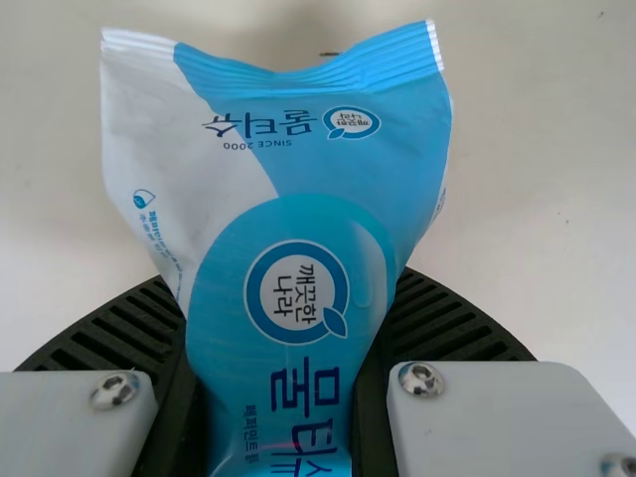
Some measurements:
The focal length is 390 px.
Tell me the distance from the camera to the wet wipes pack at <299, 288>. [centimetres] A rough figure will do.
8 centimetres

Compute the depth of point <598, 183> in camera coordinates. [centimetres] A rough figure will do.
15 centimetres

Depth to point <553, 392>, please. [centimetres] A rough figure will do.
6 centimetres

distance from the wet wipes pack at <299, 288> to point <257, 62> in centimetres? A rough figure will do.
10 centimetres

what is distance between point <115, 265> and point <244, 276>
[centimetres] A rough figure will do.
10 centimetres

How far from point <252, 43> is point <553, 392> in centimetres? A rough figure will do.
14 centimetres

So how far away from us is point <257, 62> in this picture in centimetres? A rough figure will do.
14 centimetres

How much distance separates the camera from point <252, 43> in centimetres? A rough figure will do.
14 centimetres

